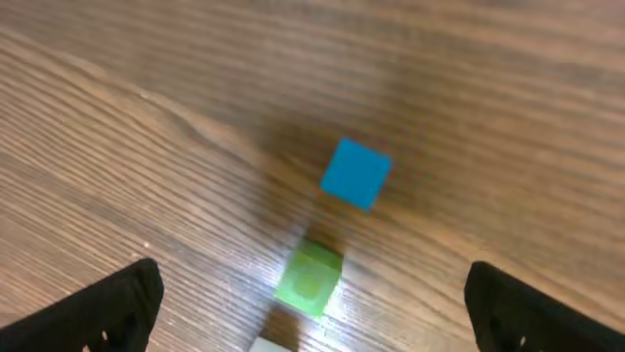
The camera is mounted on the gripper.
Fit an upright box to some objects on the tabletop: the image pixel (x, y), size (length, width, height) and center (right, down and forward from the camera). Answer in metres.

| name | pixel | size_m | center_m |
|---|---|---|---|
| green cube | [312, 272] | [0.029, 0.025, 0.028] | [0.000, 0.050, 0.166] |

